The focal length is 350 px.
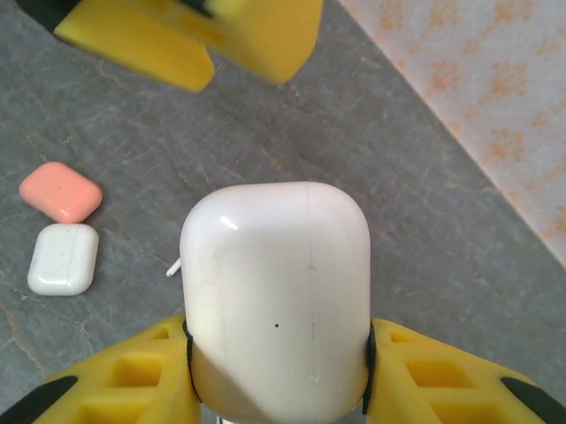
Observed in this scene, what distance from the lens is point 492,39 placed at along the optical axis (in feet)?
1.573

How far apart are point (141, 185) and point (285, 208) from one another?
30.2cm

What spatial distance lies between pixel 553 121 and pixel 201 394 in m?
0.566

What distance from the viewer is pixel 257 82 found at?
0.458m

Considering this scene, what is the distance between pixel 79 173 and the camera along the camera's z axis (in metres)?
0.327

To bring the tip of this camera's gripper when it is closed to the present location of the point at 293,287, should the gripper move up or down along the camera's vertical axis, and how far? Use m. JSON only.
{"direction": "up", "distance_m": 0.018}

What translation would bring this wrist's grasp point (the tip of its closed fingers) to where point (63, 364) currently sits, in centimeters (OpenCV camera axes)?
(-16.8, 8.2, 16.4)

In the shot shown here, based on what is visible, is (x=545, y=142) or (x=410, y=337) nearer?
(x=410, y=337)

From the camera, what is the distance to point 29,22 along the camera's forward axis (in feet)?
1.268

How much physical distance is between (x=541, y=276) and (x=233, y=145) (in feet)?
1.465

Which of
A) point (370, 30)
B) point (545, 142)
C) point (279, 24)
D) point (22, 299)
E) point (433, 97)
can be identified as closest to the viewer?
point (279, 24)

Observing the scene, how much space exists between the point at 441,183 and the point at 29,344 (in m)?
0.491

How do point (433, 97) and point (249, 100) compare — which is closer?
point (249, 100)

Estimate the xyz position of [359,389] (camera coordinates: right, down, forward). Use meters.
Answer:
(0.017, 0.043, 0.081)

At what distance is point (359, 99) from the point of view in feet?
1.673

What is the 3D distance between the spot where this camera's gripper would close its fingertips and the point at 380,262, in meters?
0.317

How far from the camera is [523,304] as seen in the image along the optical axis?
432mm

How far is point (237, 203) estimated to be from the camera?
0.078m

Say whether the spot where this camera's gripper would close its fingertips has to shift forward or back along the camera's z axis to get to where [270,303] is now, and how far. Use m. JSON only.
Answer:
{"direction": "back", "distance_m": 0.018}

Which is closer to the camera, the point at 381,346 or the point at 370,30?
the point at 381,346

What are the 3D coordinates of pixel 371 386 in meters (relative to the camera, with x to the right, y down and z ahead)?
(0.017, 0.035, 0.068)

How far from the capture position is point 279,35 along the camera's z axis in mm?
80

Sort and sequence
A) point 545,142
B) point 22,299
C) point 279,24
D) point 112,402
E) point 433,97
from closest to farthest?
point 112,402 → point 279,24 → point 22,299 → point 545,142 → point 433,97

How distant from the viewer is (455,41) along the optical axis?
1.698ft

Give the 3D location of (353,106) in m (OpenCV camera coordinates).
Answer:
(0.096, -0.148, 0.498)

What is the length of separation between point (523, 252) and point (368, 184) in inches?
9.74

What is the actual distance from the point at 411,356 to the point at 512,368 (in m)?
0.415
